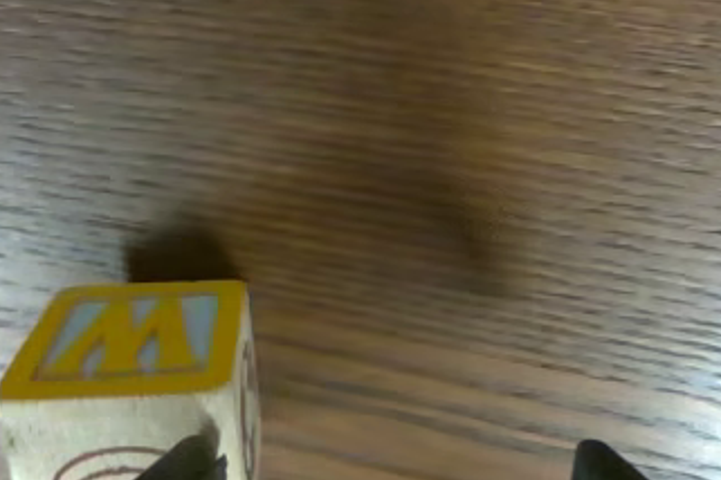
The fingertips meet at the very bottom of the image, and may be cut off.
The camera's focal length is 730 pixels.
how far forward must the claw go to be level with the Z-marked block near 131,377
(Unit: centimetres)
0.7 centimeters

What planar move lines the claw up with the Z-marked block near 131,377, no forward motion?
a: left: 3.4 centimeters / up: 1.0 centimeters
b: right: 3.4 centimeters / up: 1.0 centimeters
a

